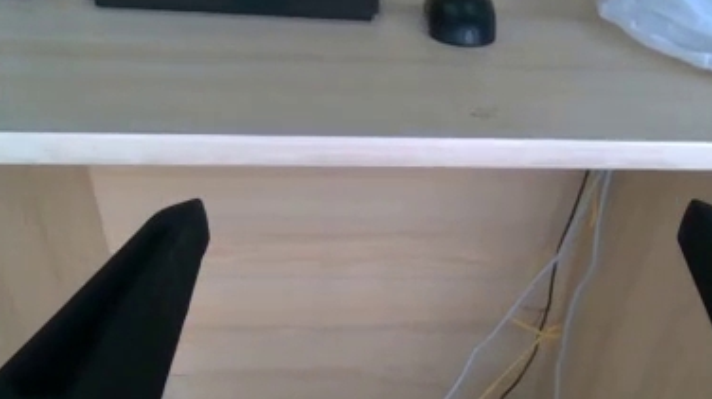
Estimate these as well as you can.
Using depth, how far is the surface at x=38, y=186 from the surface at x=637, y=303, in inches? Approximately 29.2 inches.
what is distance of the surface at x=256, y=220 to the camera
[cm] 91.7 centimeters.
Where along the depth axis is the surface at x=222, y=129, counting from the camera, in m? I'd estimate 0.337 meters.
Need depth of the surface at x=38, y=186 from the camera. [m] That's 0.729 meters.
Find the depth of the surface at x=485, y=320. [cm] The camera is 104.9 centimeters from the surface at x=485, y=320.
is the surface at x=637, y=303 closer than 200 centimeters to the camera Yes.
